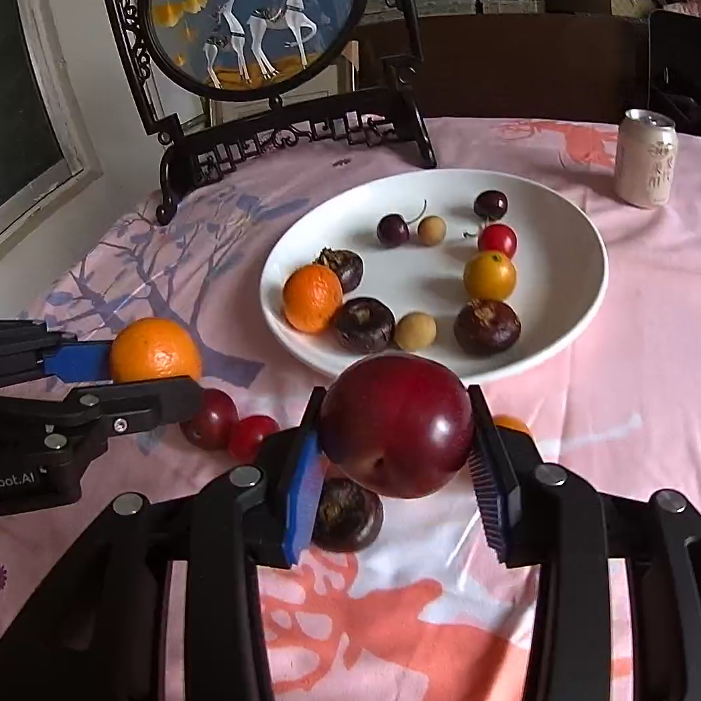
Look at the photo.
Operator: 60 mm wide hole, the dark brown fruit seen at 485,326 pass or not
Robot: Yep
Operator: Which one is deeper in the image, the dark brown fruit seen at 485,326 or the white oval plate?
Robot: white oval plate
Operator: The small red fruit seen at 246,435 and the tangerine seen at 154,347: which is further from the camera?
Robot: small red fruit
